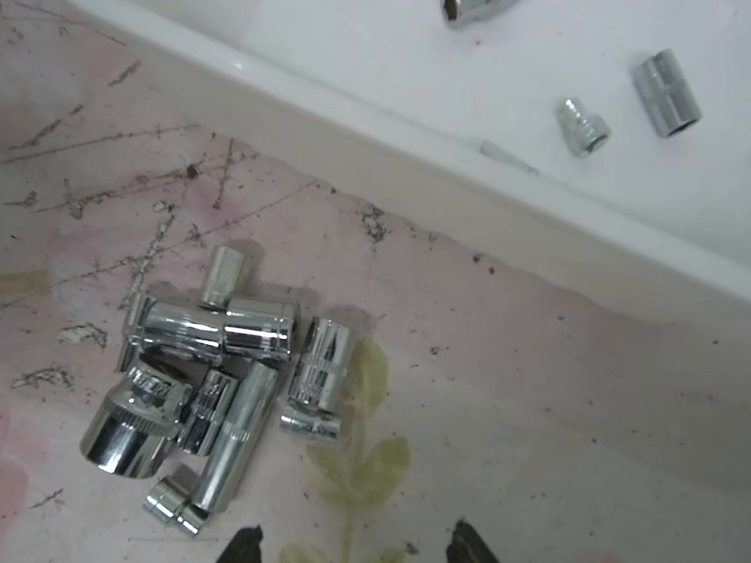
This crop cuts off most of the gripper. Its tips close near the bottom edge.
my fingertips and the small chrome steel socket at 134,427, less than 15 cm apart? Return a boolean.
true
